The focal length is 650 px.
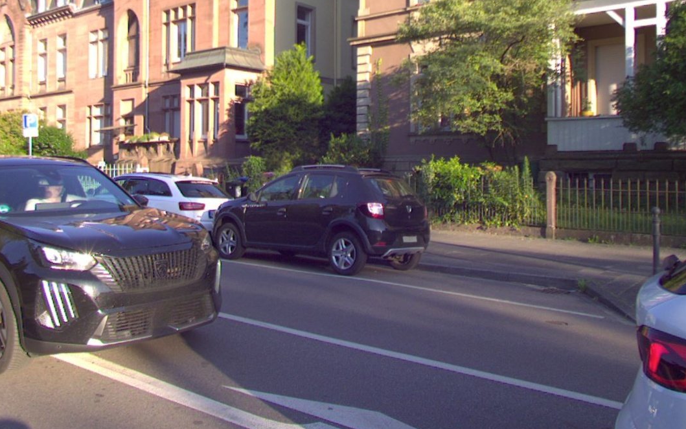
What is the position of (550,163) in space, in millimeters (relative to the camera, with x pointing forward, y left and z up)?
(17551, -5491, 1343)

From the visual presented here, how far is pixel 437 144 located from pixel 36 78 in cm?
2892

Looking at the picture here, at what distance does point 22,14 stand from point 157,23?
13.8 meters

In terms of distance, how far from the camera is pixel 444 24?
16.7 m

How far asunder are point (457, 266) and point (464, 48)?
7159mm

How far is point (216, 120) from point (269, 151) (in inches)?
167

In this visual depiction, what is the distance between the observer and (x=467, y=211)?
620 inches

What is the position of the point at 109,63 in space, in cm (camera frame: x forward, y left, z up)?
(3353, 1258, 789)

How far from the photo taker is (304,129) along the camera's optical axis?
928 inches

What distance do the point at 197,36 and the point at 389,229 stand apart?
872 inches

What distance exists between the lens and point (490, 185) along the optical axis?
622 inches

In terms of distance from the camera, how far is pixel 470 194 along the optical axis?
15.0 m

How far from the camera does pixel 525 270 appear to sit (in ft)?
34.1

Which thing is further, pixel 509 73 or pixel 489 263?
pixel 509 73

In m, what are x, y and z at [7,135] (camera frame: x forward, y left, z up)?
(32.94, 17.78, 4.02)

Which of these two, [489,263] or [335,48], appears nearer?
[489,263]

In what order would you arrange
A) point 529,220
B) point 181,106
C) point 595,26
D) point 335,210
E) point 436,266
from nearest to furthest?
point 335,210
point 436,266
point 529,220
point 595,26
point 181,106

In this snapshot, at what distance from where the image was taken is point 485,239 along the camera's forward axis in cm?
1401

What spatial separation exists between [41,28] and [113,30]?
8023 mm

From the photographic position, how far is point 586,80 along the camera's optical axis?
1602 cm

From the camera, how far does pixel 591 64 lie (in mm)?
18857

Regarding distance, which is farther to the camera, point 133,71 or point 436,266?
point 133,71

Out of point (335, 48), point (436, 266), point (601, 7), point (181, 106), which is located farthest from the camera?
point (335, 48)
